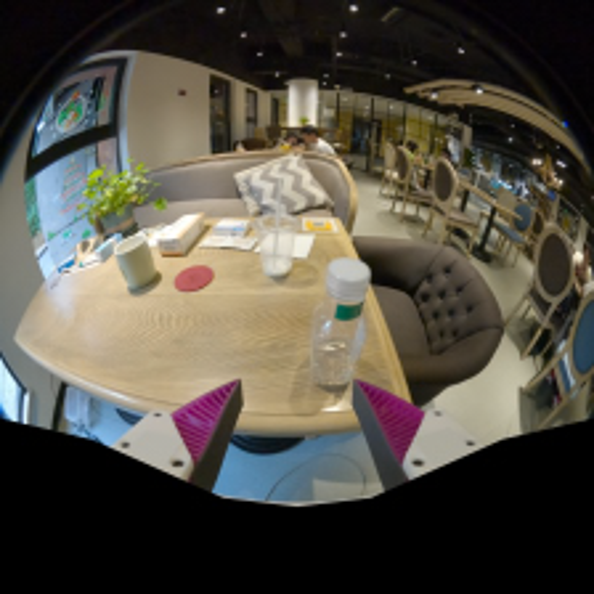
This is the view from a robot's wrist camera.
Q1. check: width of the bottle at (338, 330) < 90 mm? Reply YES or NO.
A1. YES.

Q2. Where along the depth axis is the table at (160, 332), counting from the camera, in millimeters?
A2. About 340 mm.

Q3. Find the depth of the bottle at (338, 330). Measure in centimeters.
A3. The camera is 23 cm from the bottle at (338, 330).

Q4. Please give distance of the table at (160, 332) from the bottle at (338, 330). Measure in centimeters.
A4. That's roughly 30 cm.

